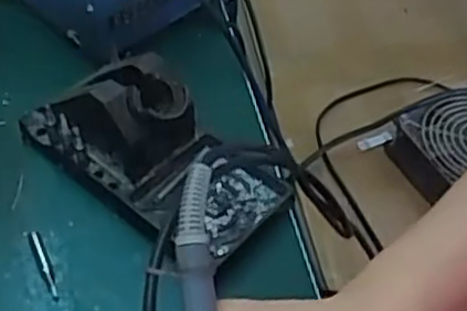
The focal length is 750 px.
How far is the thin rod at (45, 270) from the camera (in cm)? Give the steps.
Opposite edges: (32, 231), (56, 301)
Physical span: about 4.0 cm
Apparent span = sqrt((56 - 32)^2 + (301 - 231)^2) = 74 px
Distance from the camera = focal length * physical span / apparent span = 750 * 4.0 / 74 = 40.5 cm
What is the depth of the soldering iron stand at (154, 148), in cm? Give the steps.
Opposite edges: (78, 83), (243, 243)
Physical span: about 13.2 cm
Apparent span = sqrt((243 - 78)^2 + (243 - 83)^2) = 230 px
Distance from the camera = focal length * physical span / apparent span = 750 * 13.2 / 230 = 43.0 cm
